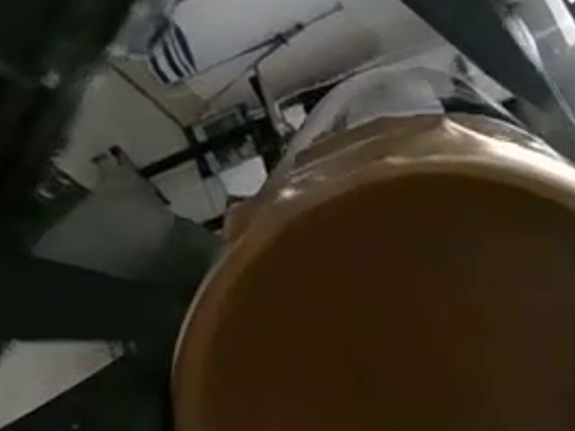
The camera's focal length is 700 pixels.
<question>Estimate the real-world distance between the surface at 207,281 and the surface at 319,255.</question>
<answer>0.5 inches</answer>
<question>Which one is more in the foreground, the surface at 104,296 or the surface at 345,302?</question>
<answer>the surface at 345,302</answer>
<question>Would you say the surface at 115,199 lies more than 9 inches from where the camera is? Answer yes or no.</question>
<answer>no</answer>
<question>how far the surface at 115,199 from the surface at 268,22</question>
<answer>142.0 inches</answer>
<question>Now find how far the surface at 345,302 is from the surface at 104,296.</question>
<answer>2.7 inches</answer>
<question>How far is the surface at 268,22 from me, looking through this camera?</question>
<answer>142.8 inches</answer>
